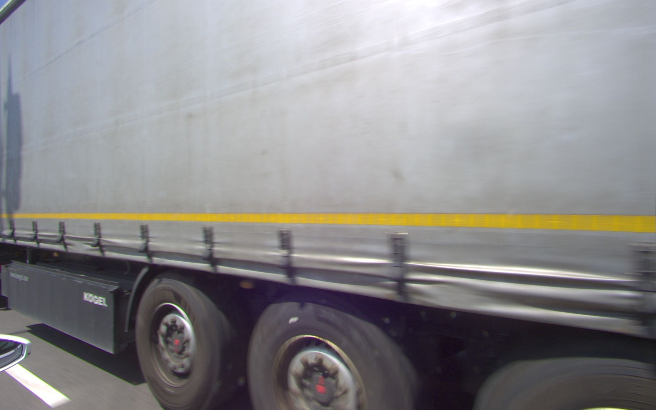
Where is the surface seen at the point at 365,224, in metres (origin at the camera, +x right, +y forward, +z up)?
(0.17, 1.51, -0.06)

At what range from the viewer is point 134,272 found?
375cm

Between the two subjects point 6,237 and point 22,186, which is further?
point 6,237

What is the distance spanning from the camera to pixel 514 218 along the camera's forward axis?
1.28 meters

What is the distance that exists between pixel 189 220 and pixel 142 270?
79.9 inches

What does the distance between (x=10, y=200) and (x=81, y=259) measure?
104cm

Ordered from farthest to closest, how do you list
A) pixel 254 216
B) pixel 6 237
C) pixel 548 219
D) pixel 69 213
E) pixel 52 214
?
pixel 6 237 → pixel 52 214 → pixel 69 213 → pixel 254 216 → pixel 548 219

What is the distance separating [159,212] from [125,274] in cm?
180

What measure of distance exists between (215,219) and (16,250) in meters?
5.36

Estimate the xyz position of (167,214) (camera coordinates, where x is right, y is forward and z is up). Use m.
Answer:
(-1.09, 2.28, -0.02)

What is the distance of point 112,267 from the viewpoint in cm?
399

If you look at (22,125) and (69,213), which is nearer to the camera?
(69,213)

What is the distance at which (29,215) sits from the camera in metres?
3.93

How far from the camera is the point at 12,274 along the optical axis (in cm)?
518

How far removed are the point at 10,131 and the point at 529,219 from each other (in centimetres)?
556

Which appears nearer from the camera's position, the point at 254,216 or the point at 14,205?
the point at 254,216

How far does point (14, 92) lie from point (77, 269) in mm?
2219

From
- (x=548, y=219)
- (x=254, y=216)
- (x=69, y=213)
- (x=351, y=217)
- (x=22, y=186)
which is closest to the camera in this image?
(x=548, y=219)

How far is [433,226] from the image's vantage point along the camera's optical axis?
4.65ft

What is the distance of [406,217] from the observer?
146 cm

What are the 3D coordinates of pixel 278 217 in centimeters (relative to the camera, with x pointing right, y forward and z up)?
(-27, 182, -3)

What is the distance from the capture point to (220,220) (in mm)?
2042

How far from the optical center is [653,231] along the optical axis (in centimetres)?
109
